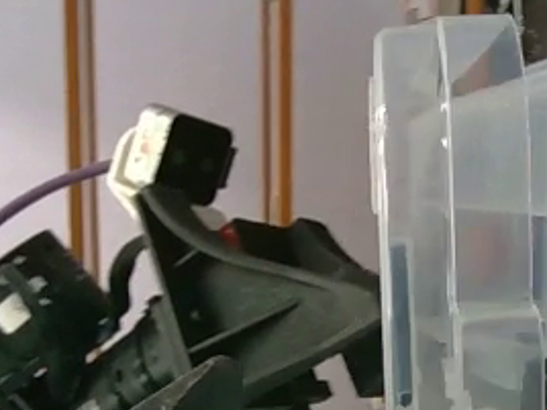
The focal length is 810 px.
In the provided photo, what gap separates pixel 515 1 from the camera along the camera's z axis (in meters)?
0.552

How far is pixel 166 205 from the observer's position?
349mm

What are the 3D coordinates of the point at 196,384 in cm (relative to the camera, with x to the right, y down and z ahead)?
(-1.1, 2.8, 12.5)

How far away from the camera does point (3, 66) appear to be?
0.826 metres

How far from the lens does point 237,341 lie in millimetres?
316

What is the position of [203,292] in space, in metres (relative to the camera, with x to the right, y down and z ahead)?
(-0.028, 0.036, 0.335)

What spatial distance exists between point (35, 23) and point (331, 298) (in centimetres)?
62.5

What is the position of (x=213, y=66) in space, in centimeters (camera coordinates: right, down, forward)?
(-5.6, -13.7, 84.3)

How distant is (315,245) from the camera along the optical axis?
0.404 metres

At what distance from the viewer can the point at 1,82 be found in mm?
823

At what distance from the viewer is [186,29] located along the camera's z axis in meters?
0.849

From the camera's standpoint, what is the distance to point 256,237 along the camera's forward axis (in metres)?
0.404

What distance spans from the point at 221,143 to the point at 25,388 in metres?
0.150

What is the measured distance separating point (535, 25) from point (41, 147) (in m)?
0.493

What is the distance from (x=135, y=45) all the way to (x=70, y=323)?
495 mm

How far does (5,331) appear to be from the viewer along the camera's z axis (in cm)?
39.3

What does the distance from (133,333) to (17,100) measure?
19.24 inches
